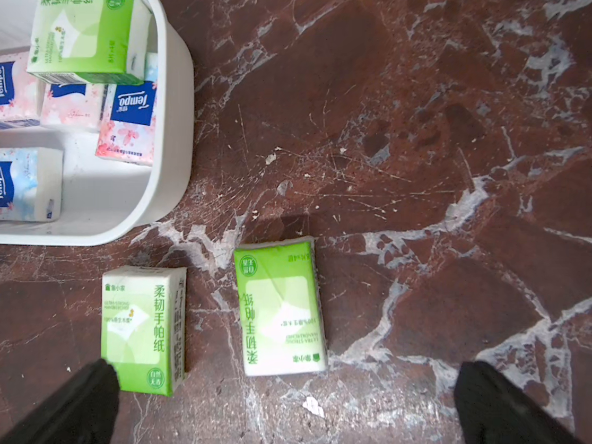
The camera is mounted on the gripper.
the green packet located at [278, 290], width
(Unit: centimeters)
5.1cm
